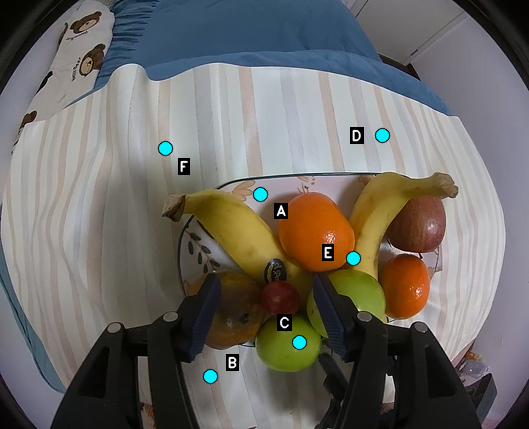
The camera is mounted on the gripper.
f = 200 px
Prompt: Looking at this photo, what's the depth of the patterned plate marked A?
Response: 17 centimetres

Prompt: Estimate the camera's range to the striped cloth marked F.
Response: 15 centimetres

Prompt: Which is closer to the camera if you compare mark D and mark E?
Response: mark E

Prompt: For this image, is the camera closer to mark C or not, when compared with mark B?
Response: yes

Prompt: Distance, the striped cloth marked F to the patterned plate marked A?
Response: 9 centimetres

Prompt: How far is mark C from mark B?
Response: 11 centimetres

